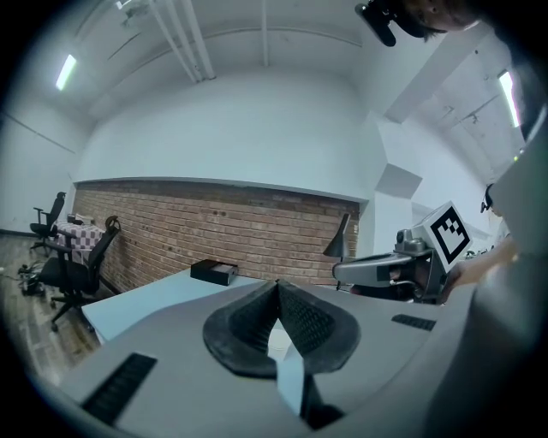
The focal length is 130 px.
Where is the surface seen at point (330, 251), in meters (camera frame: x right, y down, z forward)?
(0.289, 0.181, 0.651)

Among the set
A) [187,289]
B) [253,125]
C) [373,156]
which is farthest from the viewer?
[253,125]

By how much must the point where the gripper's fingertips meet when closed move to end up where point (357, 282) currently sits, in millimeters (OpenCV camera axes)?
(98, 32, 32)

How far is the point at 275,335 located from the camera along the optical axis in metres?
0.36

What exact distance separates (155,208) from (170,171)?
413 mm

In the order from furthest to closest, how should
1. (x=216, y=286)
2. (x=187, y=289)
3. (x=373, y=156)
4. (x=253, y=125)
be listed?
(x=253, y=125)
(x=373, y=156)
(x=216, y=286)
(x=187, y=289)

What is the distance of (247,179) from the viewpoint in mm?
852

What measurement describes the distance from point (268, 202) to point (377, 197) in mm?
800

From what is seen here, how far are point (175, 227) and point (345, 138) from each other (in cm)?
162.4

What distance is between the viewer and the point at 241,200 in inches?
38.36

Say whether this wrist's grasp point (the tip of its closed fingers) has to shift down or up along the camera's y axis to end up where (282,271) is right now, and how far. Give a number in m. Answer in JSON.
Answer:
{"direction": "down", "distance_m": 0.345}

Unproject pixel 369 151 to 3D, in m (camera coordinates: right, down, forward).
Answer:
(0.743, -0.521, 0.834)

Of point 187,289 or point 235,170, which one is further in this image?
point 235,170

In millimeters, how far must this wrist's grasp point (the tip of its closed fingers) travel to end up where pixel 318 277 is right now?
939

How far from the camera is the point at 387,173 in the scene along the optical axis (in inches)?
27.08

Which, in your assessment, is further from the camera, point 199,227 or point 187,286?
point 199,227

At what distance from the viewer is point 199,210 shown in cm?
96.4

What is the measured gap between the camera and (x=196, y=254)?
919 millimetres

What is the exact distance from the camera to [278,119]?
3.059 feet

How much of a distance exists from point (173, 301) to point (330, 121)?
1.61 metres

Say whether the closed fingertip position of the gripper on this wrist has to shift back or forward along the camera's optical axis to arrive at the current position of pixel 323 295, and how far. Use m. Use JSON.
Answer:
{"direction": "back", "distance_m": 0.037}

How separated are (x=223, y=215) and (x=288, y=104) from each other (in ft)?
3.72

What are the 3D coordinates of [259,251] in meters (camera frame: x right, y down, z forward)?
(-0.122, 0.254, 0.925)

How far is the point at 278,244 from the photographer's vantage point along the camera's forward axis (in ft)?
3.06

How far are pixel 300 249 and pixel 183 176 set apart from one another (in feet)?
3.46

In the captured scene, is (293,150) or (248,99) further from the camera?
(248,99)

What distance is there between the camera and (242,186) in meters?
0.98
